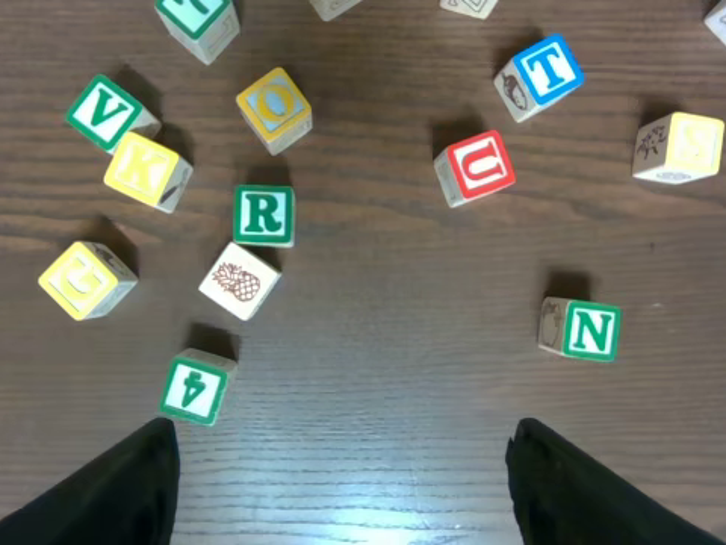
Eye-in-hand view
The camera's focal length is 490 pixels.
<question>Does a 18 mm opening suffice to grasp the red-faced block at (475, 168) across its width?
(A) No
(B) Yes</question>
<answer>A</answer>
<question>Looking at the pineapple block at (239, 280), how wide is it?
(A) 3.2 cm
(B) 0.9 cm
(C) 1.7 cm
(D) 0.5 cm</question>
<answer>A</answer>
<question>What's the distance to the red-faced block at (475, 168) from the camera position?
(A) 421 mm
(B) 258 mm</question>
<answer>B</answer>
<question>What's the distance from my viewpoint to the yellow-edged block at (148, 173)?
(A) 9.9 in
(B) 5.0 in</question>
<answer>A</answer>
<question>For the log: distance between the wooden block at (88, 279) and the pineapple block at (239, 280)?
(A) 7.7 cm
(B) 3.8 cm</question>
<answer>A</answer>
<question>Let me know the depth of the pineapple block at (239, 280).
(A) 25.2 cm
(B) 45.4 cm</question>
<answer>A</answer>
